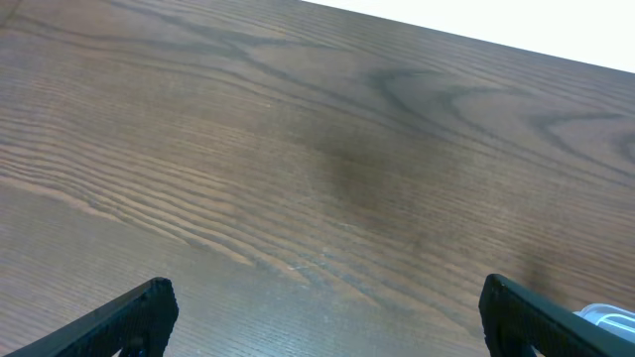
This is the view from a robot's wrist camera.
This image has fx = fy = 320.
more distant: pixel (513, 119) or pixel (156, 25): Pixel (156, 25).
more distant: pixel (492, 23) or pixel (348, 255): Pixel (492, 23).
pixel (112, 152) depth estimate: 38.1 centimeters.
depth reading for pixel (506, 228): 34.0 centimeters.
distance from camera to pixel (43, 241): 35.0 centimeters.
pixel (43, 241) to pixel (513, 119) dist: 55.2 centimeters.
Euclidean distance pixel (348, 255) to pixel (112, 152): 30.2 centimeters.
